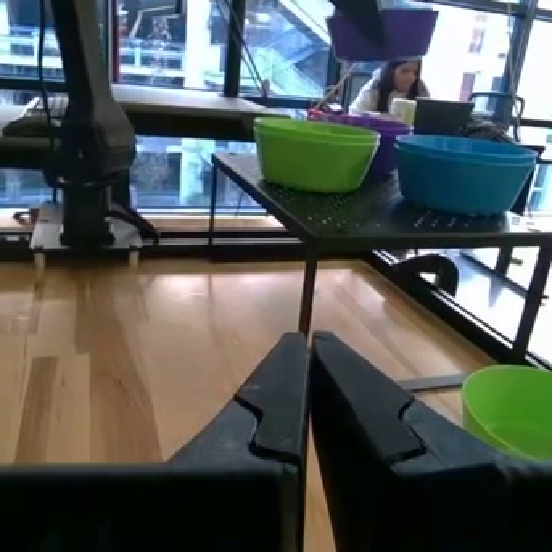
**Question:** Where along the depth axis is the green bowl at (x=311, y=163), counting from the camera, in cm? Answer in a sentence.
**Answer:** In camera coordinates, the green bowl at (x=311, y=163) has a depth of 45.8 centimeters.

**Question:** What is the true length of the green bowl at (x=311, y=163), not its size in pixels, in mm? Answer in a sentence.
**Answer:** The longest measurement of the green bowl at (x=311, y=163) is around 101 millimeters.

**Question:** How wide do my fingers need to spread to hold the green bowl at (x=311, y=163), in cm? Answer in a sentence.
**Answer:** Side to side, the width of the green bowl at (x=311, y=163) is about 4.8 centimeters.

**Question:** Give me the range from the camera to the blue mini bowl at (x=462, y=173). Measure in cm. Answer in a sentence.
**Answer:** The camera is separated from the blue mini bowl at (x=462, y=173) by 42.5 centimeters.

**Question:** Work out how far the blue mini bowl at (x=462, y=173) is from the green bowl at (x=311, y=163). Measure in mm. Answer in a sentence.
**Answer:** distance from the blue mini bowl at (x=462, y=173) to the green bowl at (x=311, y=163) is roughly 126 millimeters

